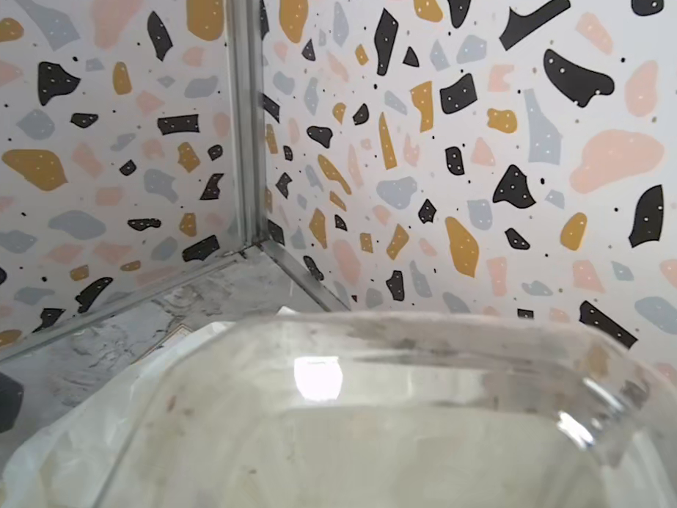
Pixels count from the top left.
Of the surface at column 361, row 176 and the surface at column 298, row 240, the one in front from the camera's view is the surface at column 361, row 176.
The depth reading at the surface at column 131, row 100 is 627 mm.
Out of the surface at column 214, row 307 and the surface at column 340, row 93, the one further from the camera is the surface at column 214, row 307.
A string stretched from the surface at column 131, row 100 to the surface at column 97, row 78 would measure 43 mm.
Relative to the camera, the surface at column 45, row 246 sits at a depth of 649 mm.
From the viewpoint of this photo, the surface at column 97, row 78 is 593 mm away.
